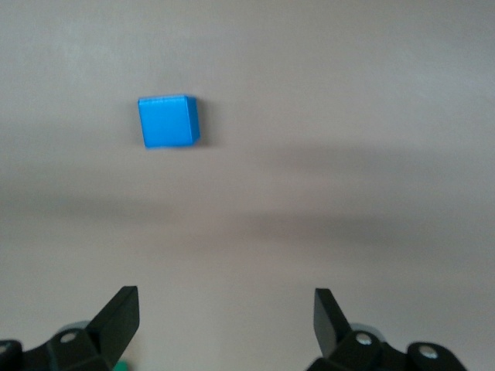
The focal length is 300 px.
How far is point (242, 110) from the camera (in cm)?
34.0
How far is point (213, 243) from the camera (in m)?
0.389
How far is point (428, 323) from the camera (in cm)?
43.0
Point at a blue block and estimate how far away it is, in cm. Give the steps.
Location: (168, 117)
Edge pixels: (167, 96), (171, 146)
Size in the image = sqrt((171 - 167)**2 + (146 - 96)**2) = 50 px
Actual size ~ 4.9 cm
Depth = focal length * actual size / size in the image = 300 * 4.9 / 50 = 29.4 cm
